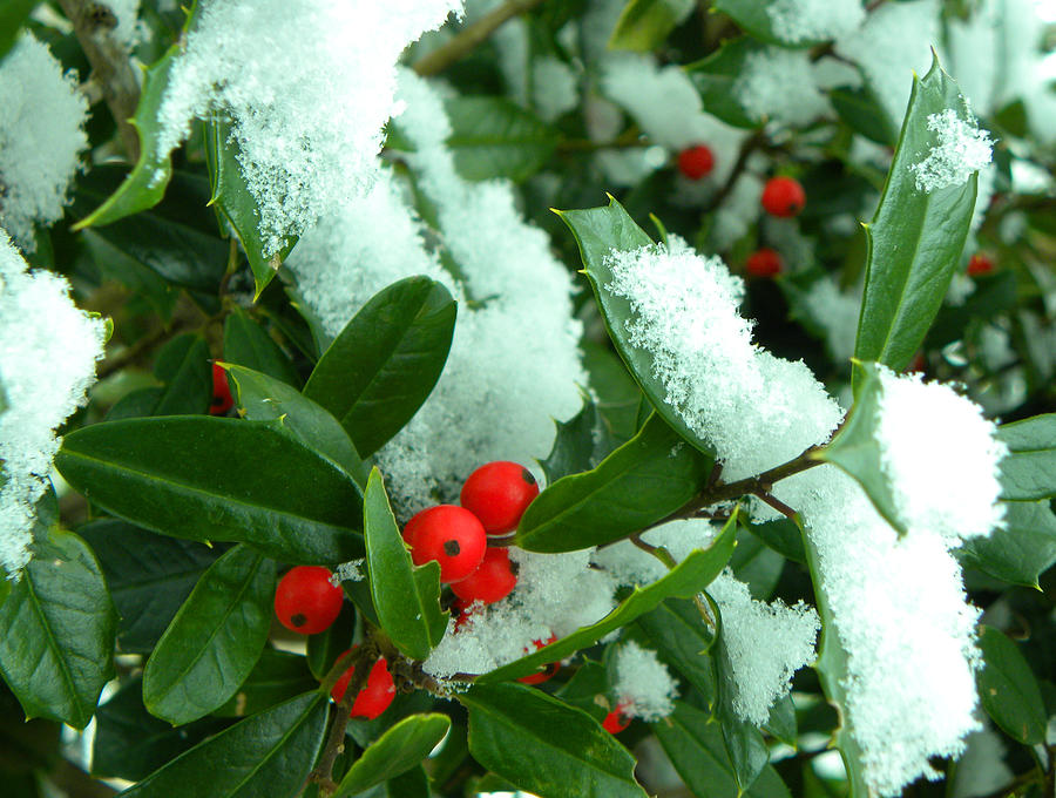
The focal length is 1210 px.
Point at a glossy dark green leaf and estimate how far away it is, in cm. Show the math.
Pixel: (913, 235)
Opposite edges: (889, 366), (936, 59)
Size in pixels = sqrt((936 - 889)^2 + (366 - 59)^2) = 311 px
True size: about 4.2 cm
Distance from the camera = focal length * true size / size in pixels = 1210 * 4.2 / 311 = 16.3 cm
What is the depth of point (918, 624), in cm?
15.1
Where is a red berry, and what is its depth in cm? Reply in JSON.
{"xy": [499, 495], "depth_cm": 16.4}
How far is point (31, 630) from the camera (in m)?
0.155
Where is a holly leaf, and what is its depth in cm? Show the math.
Pixel: (615, 494)
Opposite edges: (516, 543), (699, 452)
Size in pixels = sqrt((699 - 516)^2 + (543 - 452)^2) = 204 px
True size: about 2.7 cm
Distance from the camera = focal length * true size / size in pixels = 1210 * 2.7 / 204 = 16.0 cm
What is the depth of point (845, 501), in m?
0.158
